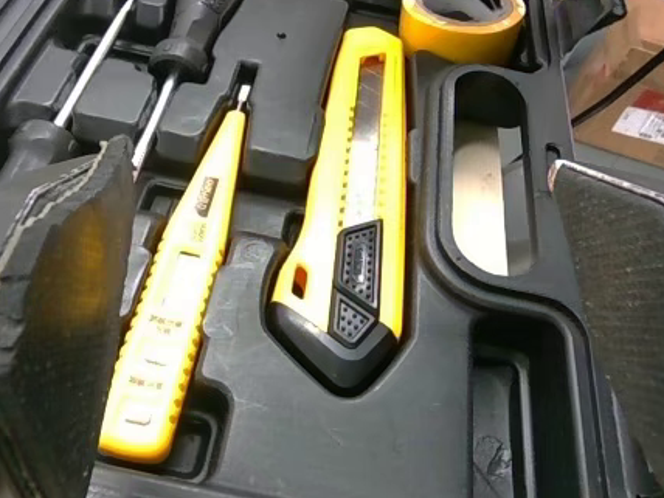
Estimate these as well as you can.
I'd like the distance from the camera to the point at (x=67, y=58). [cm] 19 cm, roughly.
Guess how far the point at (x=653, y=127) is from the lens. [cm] I'd say 113 cm.
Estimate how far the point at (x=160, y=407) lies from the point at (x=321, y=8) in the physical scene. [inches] My estimate is 6 in.
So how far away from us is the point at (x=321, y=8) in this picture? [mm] 225 mm, roughly.
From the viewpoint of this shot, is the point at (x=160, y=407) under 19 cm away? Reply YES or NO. YES
